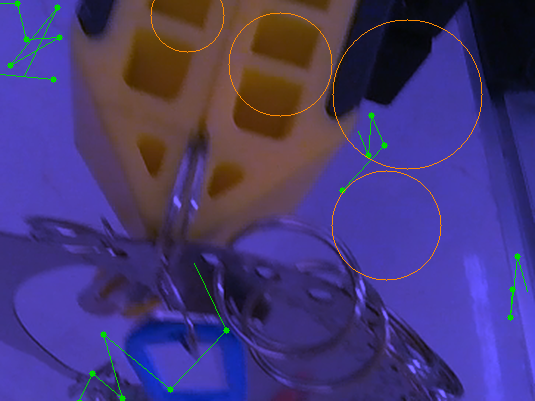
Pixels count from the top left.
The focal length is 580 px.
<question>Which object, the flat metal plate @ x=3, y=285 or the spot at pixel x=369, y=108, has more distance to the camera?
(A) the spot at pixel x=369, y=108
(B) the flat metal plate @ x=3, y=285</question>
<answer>A</answer>
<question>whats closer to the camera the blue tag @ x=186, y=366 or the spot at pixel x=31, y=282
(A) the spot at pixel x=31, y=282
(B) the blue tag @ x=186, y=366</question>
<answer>B</answer>
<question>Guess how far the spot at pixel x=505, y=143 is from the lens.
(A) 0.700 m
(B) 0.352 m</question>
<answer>B</answer>
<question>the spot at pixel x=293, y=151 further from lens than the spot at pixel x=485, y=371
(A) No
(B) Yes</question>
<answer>A</answer>
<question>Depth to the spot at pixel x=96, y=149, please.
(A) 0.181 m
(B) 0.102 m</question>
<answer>B</answer>
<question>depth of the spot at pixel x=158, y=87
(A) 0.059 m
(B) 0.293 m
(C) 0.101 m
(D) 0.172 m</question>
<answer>C</answer>
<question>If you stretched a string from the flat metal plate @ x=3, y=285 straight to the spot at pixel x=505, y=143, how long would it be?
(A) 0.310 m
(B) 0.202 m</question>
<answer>A</answer>
